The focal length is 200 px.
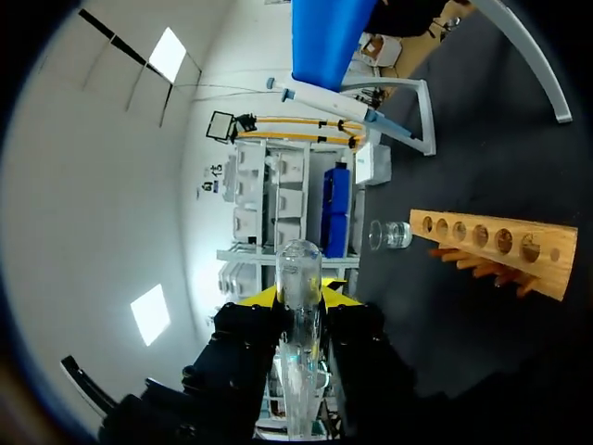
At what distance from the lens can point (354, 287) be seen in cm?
201.5

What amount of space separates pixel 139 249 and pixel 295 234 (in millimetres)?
1691

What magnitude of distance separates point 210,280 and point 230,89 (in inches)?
106.49

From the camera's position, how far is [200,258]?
94.97 inches

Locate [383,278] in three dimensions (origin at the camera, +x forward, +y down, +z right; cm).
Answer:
(50.1, 17.6, 23.5)

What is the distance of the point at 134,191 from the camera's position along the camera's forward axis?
1.428 metres

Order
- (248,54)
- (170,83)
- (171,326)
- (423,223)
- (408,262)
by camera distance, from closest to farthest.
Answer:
(423,223)
(408,262)
(170,83)
(171,326)
(248,54)

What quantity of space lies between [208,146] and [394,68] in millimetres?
2512

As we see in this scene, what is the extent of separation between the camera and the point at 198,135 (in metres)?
2.255

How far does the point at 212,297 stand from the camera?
8.096 ft

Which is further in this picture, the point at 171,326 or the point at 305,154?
the point at 171,326

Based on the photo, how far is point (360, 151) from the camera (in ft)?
1.808

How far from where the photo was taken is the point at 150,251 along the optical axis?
1.721 m

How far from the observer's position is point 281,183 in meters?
1.764

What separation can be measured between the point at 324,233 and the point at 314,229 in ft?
0.640

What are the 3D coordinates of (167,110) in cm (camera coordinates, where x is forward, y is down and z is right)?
(169.7, -127.7, -161.2)

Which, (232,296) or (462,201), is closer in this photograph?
(462,201)
